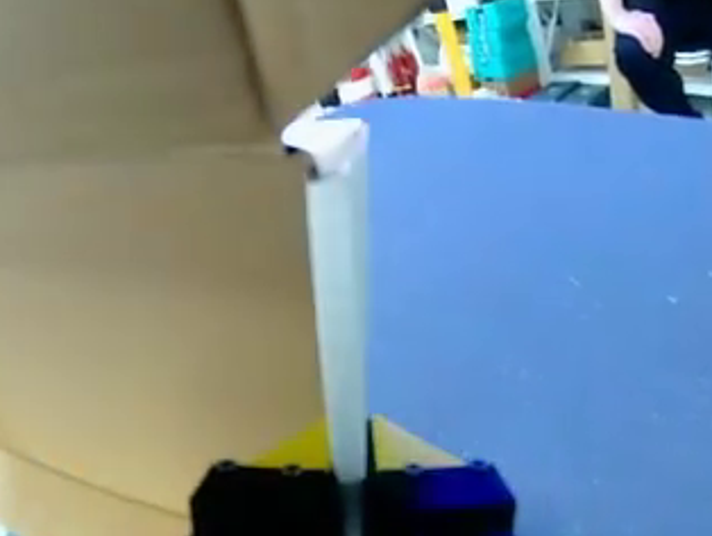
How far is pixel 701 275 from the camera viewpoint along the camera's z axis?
23.1 cm

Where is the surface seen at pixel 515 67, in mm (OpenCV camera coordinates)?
(946, -1161, 2496)

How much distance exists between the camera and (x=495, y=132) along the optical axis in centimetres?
51.7

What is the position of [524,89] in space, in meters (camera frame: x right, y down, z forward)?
(1.033, -1.064, 2.610)

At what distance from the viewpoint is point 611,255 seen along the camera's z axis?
28.0 cm

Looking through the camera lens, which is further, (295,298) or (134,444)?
(134,444)

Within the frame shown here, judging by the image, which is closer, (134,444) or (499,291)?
(134,444)

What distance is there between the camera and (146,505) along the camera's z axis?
0.165 meters

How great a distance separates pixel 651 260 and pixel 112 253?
292 millimetres

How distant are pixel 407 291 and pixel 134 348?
8.75 inches

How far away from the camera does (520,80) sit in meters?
2.555

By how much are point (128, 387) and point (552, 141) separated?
1.471ft

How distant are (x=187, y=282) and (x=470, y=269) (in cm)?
24.2

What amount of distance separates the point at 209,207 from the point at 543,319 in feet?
0.707

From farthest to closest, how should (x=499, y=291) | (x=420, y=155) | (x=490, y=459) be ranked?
(x=420, y=155) > (x=499, y=291) > (x=490, y=459)

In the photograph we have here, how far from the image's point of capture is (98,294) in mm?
122

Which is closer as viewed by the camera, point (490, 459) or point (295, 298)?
point (295, 298)

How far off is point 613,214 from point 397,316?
0.178 meters

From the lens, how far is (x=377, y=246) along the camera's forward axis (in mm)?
394

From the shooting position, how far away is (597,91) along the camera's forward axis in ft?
7.368

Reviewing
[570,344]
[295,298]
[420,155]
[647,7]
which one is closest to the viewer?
[295,298]

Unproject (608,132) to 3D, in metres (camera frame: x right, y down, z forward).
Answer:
(0.261, -0.134, 0.424)

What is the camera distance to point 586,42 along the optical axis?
2404 mm
